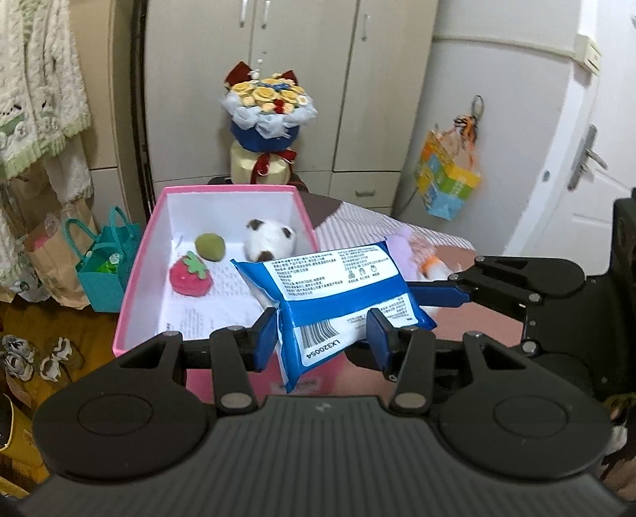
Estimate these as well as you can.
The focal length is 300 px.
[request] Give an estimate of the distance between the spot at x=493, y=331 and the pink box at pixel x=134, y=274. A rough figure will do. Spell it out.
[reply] Fifty centimetres
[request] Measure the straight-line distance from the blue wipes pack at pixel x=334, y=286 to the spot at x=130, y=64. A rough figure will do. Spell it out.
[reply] Seventy-seven centimetres
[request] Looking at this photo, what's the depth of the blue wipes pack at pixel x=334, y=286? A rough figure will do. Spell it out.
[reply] Seventeen centimetres
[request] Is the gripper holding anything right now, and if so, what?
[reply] Yes, it is holding a blue and white plastic packet with printed text and a barcode.
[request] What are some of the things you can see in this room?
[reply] Bin, soft toys, flowers, bags, shoes, cabinets, door
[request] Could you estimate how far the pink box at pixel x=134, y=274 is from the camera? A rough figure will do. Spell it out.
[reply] Twenty-six centimetres
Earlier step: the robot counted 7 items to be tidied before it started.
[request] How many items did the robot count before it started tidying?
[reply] It counted 7 items.
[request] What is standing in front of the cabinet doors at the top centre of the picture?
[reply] It is a bouquet of yellow flowers in a blue and white wrap, sitting on a pale round base with a red ribbon.
